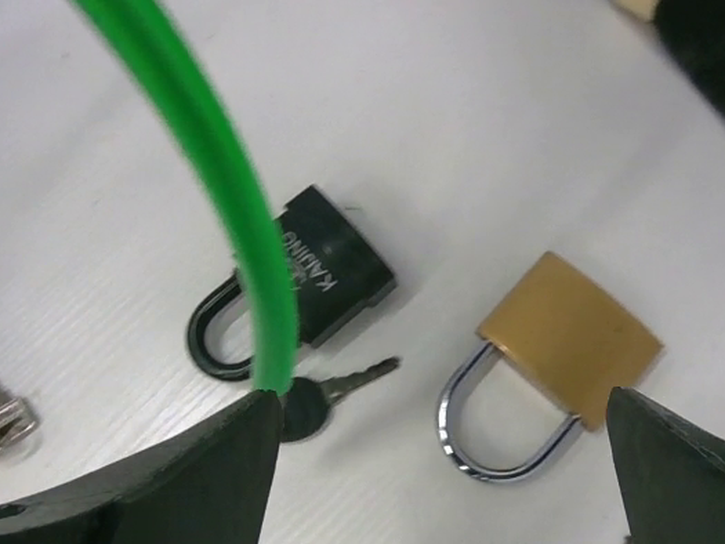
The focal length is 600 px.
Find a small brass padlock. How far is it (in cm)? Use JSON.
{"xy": [580, 348], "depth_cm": 25.9}
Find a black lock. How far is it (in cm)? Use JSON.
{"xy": [344, 279], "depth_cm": 24.8}
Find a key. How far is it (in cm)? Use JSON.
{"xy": [312, 396], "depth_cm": 25.4}
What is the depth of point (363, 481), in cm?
25.3
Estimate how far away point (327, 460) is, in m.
0.254
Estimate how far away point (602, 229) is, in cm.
28.8
